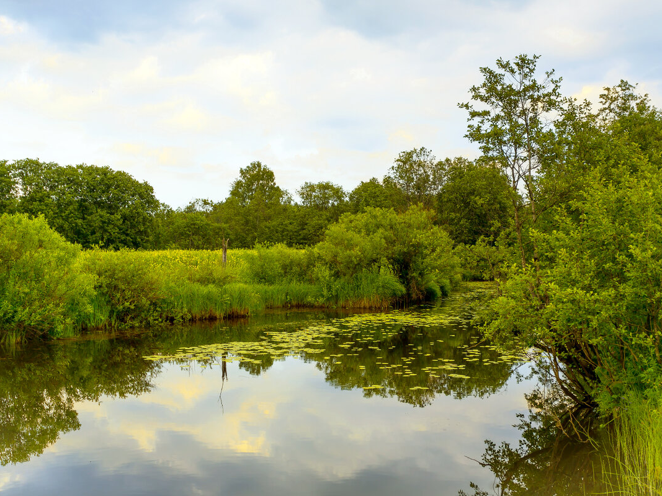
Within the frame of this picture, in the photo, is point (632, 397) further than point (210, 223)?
No

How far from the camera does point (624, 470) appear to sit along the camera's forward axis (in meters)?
5.31

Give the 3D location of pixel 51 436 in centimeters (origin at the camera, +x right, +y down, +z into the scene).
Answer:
(-396, 267, 708)

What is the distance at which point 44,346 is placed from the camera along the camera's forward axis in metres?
12.9

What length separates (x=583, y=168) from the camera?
8.74 m

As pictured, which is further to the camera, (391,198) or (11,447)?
(391,198)

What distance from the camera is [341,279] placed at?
22464 mm

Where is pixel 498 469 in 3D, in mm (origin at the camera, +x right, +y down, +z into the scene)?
(2048, 2702, 5937)

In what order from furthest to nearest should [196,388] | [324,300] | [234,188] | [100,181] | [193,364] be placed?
[234,188] > [100,181] > [324,300] > [193,364] > [196,388]

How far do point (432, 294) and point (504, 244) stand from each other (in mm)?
17893

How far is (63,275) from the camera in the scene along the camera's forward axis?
1285 cm

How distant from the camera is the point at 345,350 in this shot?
1263cm

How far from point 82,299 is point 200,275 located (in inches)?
235

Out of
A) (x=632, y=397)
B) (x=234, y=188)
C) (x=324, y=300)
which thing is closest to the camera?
(x=632, y=397)

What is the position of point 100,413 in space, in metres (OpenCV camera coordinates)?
(-3.74, 2.68, 8.07)

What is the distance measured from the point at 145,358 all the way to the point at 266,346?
2.97 m

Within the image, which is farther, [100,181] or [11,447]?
[100,181]

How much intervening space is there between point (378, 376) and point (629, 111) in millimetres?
16096

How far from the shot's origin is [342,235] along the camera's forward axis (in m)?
22.9

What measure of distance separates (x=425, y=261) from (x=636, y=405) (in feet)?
57.6

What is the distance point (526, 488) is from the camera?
5.41 metres

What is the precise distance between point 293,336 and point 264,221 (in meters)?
53.9

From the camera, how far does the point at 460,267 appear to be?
2630cm
